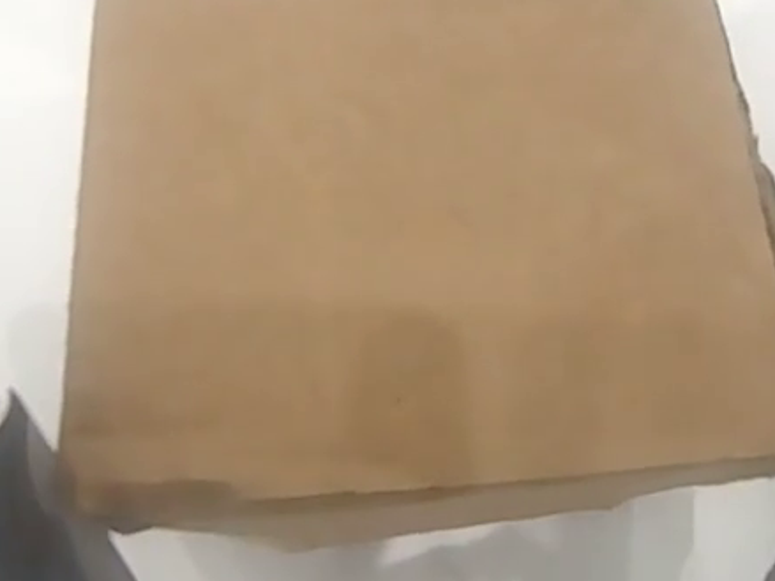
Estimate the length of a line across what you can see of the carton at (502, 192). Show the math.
True span ≈ 8.0 cm
Opposite edges: (77, 226), (767, 172)
Apparent span = √((767 - 77)² + (226 - 172)²) = 692 px
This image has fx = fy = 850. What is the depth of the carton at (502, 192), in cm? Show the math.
Distance = focal length × true span / apparent span = 850 × 8.0 / 692 = 9.8 cm
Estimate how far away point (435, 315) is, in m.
0.090
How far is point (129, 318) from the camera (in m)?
0.090
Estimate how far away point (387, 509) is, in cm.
8.6
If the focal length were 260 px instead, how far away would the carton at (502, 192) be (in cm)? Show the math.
Distance = focal length × true span / apparent span = 260 × 8.0 / 692 = 3.0 cm
